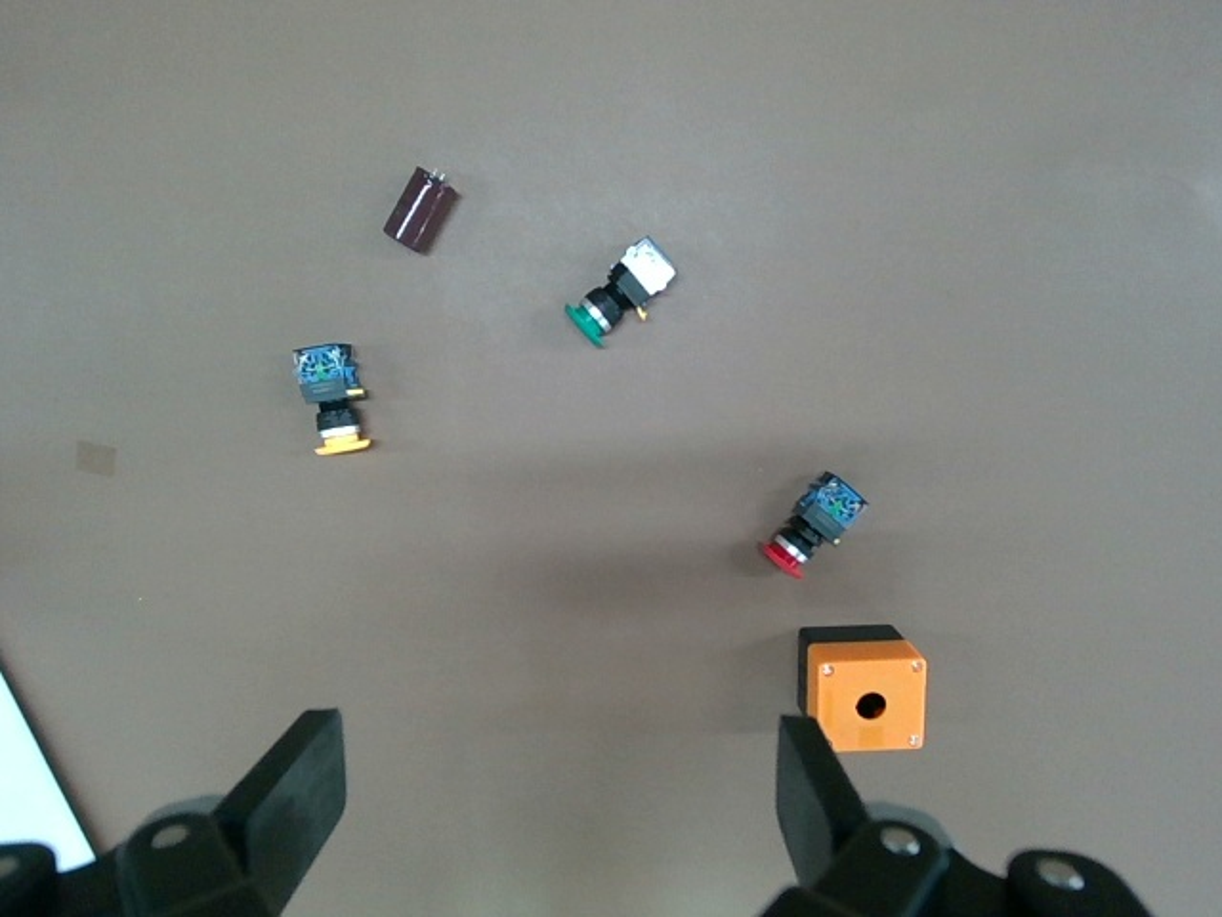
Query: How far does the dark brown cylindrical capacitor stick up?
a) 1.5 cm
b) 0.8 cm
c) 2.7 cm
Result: c
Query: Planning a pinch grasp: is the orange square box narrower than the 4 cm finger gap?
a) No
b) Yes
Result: a
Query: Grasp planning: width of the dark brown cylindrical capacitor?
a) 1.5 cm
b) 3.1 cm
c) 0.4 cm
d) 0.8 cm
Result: b
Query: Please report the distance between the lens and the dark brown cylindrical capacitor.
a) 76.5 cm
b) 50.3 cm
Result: b
